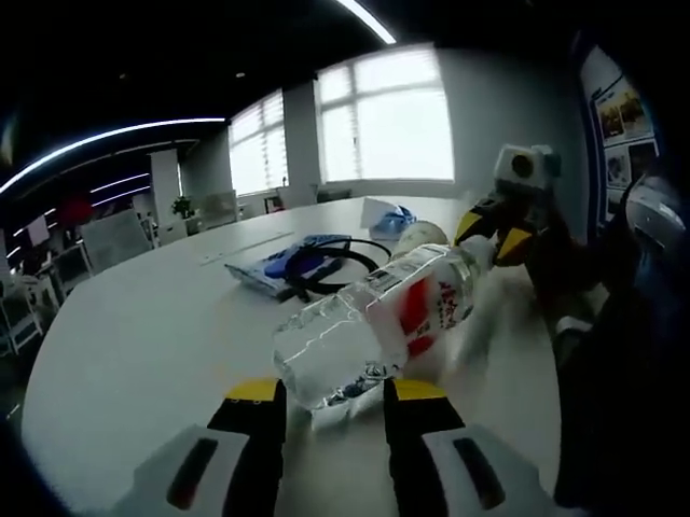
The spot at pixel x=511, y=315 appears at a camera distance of 0.6 ft.
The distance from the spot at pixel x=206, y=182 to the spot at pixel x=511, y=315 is 20.1 ft.
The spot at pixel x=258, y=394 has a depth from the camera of 0.3 ft.
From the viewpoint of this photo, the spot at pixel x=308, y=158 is 9.7 ft away.
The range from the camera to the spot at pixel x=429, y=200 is 4.5 ft.
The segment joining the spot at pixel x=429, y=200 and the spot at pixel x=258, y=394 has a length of 5.0 ft.
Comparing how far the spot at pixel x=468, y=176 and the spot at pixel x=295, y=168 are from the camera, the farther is the spot at pixel x=295, y=168.
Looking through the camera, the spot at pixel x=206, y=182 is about 15.2 ft away.
